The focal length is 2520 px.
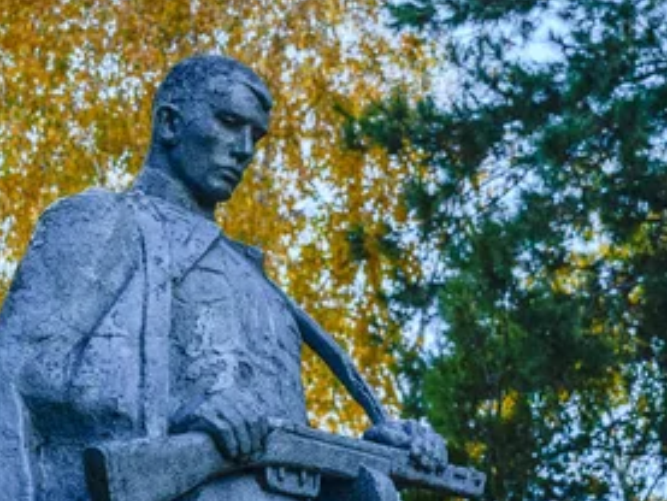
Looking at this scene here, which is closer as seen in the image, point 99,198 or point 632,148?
point 99,198

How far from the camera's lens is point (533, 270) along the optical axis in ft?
50.7

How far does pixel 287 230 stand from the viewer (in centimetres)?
1691

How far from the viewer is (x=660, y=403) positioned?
15.3 metres

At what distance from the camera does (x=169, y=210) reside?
601cm

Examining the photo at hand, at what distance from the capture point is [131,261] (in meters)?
5.79

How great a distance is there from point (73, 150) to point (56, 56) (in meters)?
0.82

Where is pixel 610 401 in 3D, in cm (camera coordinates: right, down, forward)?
(165, 90, 1520)

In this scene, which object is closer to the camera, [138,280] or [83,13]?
[138,280]

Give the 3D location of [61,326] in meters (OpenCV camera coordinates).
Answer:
(-0.61, 0.17, 5.62)

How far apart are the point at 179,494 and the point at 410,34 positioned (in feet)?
41.0

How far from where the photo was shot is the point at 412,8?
1648 cm

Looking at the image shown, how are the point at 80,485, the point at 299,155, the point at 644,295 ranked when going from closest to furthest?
the point at 80,485
the point at 644,295
the point at 299,155

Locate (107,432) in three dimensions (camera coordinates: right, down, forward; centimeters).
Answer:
(-49, 40, 548)

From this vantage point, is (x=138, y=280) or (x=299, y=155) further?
(x=299, y=155)

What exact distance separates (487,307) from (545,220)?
74 cm

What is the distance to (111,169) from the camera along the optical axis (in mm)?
16722

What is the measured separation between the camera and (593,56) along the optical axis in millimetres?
15692

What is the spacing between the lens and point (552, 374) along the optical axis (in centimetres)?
1464

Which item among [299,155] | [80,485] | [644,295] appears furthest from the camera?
[299,155]

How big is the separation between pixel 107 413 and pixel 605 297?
9813mm

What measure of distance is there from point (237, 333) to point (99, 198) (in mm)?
452

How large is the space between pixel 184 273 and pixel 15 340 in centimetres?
48
